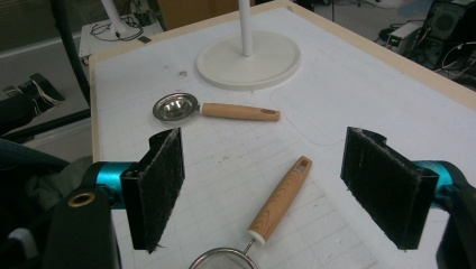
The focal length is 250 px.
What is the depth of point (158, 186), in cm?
7.8
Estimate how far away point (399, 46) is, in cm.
148.4
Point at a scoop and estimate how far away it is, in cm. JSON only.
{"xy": [177, 104], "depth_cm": 40.7}
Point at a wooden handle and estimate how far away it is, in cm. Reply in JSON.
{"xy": [231, 111], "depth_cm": 36.9}
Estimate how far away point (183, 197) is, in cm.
29.5
